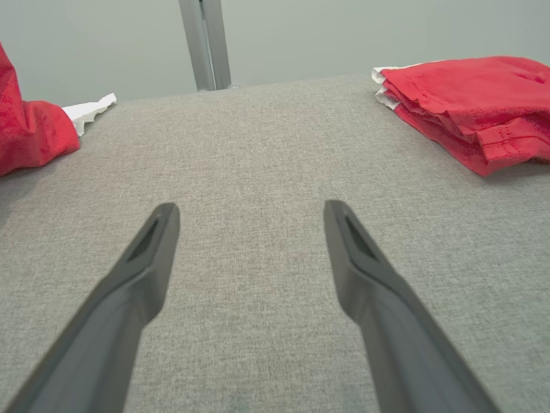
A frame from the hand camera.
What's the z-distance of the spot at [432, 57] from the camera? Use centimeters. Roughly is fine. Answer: Maybe 75 cm.
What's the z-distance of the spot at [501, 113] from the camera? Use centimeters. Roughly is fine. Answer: Maybe 25 cm.
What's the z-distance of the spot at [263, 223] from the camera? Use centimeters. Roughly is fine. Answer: Maybe 23 cm.
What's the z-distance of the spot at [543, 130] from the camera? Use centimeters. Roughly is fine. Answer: Maybe 25 cm.
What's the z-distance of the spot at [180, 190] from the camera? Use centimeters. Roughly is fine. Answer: Maybe 26 cm.
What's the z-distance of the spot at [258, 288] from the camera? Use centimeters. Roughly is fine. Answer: Maybe 20 cm.
